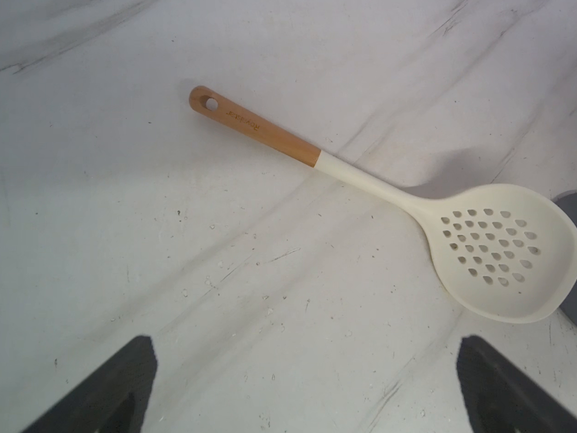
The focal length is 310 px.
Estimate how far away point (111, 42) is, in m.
0.294
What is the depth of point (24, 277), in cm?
23.6
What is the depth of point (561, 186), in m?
0.335
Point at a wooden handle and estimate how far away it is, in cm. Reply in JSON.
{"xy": [227, 114], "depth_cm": 27.2}
